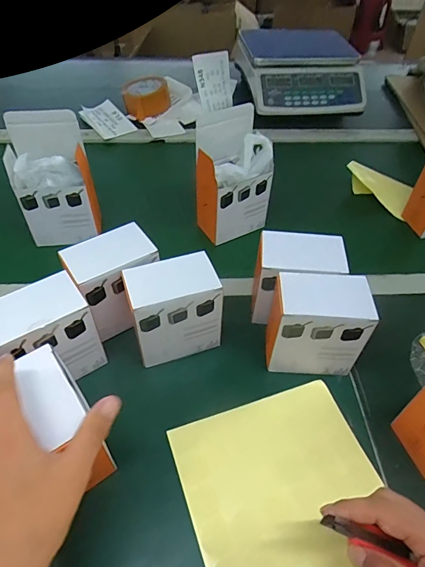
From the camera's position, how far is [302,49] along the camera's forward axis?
2.986 ft

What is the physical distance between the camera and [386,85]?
104.1cm

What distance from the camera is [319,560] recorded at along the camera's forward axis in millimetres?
349

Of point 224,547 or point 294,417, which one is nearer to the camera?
point 224,547

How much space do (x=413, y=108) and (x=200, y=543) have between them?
99.2 centimetres

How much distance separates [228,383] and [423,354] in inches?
9.34

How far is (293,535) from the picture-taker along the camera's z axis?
36.5 centimetres

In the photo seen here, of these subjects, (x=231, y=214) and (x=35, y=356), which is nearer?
(x=35, y=356)

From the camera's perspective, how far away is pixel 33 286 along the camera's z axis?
418 millimetres

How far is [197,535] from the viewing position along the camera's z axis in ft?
1.20

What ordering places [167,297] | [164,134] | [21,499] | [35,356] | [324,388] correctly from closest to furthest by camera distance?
[21,499] → [35,356] → [167,297] → [324,388] → [164,134]

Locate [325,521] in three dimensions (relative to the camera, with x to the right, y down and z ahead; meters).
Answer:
(0.083, 0.175, 0.292)

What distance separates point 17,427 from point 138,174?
66.8cm

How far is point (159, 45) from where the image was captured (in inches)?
76.98

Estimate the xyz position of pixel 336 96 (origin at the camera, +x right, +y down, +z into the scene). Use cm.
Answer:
(26.8, -40.4, 85.9)

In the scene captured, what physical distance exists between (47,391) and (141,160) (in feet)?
2.00

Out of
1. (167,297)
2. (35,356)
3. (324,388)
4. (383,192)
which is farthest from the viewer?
(383,192)

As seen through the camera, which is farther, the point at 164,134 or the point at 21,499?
the point at 164,134

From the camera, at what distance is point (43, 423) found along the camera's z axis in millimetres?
316

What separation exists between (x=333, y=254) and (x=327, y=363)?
0.414ft

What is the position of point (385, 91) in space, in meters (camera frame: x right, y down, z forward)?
(0.448, -0.495, 1.026)

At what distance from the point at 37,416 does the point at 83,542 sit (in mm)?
147

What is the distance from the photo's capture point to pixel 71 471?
0.872 ft
